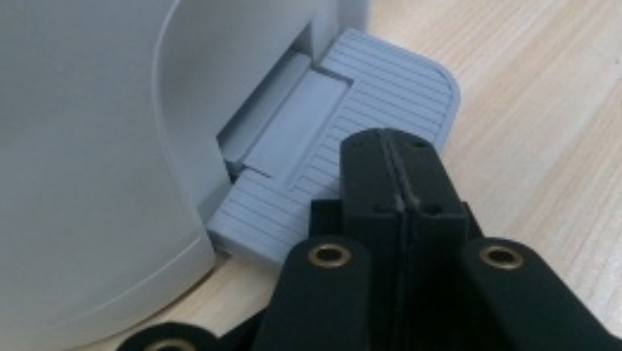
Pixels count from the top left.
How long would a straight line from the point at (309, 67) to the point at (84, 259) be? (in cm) Approx. 7.5 cm
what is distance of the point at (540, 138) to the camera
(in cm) Approx. 14.0 cm
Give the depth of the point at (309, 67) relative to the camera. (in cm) Approx. 13.9 cm
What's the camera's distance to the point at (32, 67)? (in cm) Approx. 6.4 cm
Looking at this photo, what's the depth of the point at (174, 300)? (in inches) Approx. 4.7 in
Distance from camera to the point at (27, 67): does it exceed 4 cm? Yes
